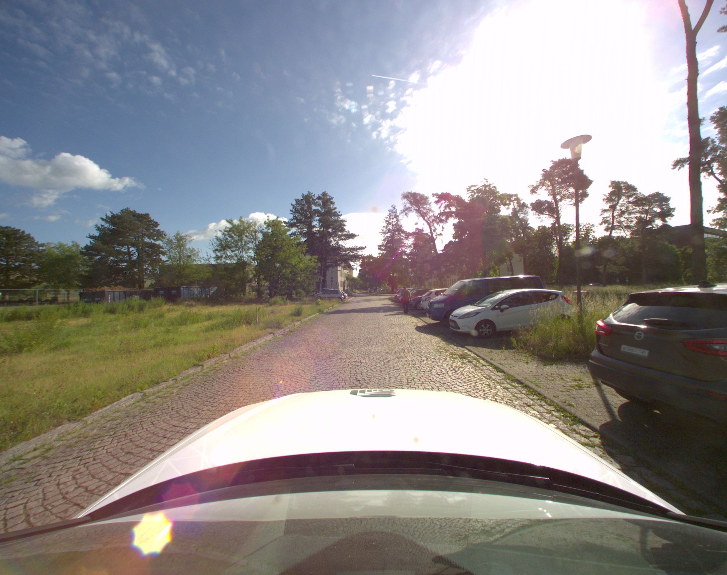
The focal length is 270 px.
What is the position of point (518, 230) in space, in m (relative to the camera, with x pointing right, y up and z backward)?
(37.49, 13.75, -68.19)

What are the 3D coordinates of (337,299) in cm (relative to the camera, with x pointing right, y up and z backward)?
(-371, -155, -3238)

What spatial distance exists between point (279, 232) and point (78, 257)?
57.0 m

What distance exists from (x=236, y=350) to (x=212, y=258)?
29110 mm

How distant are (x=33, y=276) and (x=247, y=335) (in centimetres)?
9239

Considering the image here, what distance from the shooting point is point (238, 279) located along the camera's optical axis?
3310 cm

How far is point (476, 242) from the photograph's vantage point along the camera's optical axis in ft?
108

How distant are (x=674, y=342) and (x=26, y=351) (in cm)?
1267

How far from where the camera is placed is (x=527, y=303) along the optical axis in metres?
8.89

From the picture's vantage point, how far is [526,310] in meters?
8.55

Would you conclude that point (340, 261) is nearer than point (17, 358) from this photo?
No

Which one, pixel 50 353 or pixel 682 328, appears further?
pixel 50 353

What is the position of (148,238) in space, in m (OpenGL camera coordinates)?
(-46.98, 10.00, -57.96)

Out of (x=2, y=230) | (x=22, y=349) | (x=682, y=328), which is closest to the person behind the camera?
(x=682, y=328)

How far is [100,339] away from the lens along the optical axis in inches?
336

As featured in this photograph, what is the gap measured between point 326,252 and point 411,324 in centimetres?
4697

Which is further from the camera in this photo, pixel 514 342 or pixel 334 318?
pixel 334 318

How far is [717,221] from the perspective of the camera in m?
70.3

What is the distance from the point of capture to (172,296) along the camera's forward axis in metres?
25.7

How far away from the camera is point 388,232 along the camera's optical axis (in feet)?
258

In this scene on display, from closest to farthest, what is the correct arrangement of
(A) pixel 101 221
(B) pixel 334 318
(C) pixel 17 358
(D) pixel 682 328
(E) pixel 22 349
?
(D) pixel 682 328
(C) pixel 17 358
(E) pixel 22 349
(B) pixel 334 318
(A) pixel 101 221

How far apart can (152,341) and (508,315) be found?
34.8ft

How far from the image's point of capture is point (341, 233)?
54.9 meters
